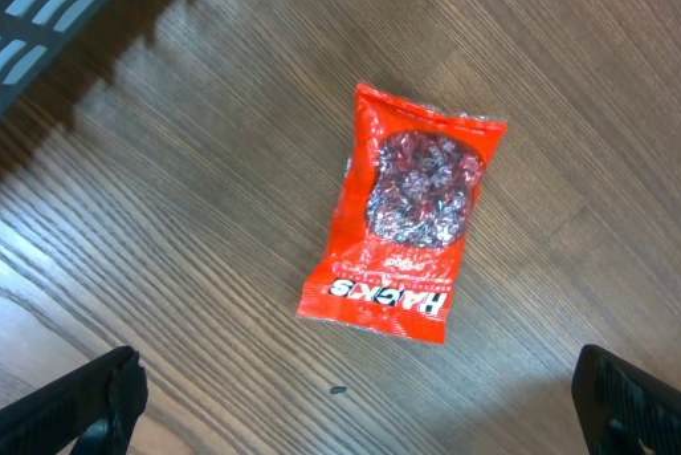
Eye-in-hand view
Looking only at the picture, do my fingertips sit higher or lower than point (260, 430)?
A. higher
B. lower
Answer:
A.
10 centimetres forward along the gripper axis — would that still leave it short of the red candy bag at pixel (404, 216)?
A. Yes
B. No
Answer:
A.
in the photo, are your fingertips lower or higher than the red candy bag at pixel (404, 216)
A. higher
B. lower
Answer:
B.
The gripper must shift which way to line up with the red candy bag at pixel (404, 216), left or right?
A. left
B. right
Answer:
B.
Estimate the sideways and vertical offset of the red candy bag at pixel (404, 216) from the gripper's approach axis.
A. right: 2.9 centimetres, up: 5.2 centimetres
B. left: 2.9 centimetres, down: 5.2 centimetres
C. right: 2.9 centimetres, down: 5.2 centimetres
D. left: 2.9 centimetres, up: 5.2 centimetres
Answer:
C.
